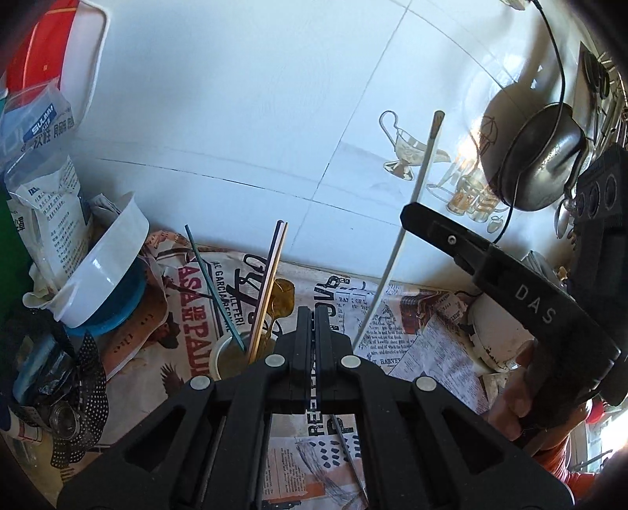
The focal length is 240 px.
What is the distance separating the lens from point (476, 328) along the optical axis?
495mm

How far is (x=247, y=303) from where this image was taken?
376 millimetres

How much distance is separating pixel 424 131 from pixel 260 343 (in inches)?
13.21

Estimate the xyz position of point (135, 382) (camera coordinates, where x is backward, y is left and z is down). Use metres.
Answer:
(-0.215, 0.234, 0.169)

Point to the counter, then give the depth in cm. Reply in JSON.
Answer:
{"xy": [424, 306], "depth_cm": 54.3}

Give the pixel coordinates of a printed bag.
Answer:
(55, 220)

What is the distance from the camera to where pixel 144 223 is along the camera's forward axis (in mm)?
234

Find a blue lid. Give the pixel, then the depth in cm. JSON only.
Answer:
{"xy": [118, 318], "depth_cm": 21.7}

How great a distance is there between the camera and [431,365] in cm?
42.0

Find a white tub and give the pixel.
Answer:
(106, 275)

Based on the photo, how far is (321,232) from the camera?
379 mm

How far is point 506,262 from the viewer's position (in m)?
0.07

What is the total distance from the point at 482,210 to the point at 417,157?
0.20m

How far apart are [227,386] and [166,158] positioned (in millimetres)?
300

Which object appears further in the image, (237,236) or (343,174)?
(237,236)

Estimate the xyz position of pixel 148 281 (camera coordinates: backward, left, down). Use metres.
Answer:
(-0.266, 0.223, 0.038)

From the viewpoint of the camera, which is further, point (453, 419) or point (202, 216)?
point (202, 216)

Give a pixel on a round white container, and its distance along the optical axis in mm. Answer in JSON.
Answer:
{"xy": [499, 334], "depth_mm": 427}

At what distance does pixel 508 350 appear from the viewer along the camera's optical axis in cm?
40.3

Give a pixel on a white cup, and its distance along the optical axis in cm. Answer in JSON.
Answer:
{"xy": [217, 351], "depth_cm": 21.9}

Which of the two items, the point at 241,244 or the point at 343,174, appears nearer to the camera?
the point at 343,174

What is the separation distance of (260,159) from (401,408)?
0.955 ft

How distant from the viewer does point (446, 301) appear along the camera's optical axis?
52.5 centimetres
